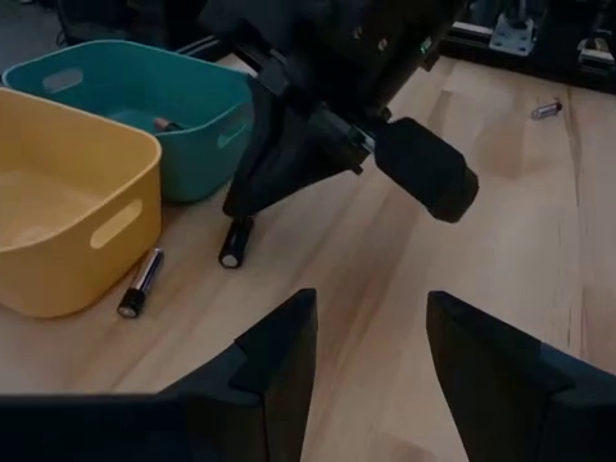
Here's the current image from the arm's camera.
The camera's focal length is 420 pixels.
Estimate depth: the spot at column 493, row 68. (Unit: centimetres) ~52.7 cm
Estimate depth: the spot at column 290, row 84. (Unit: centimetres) ~19.7 cm
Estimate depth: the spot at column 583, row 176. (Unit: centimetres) ~34.6 cm
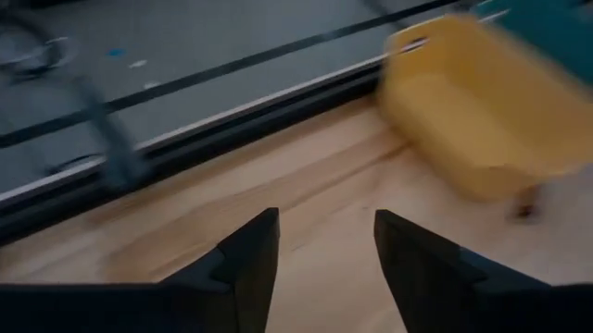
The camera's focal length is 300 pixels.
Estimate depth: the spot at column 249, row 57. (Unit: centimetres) ~139.9 cm
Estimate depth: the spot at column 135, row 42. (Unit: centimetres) ~142.9 cm
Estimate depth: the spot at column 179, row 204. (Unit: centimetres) ~21.6 cm
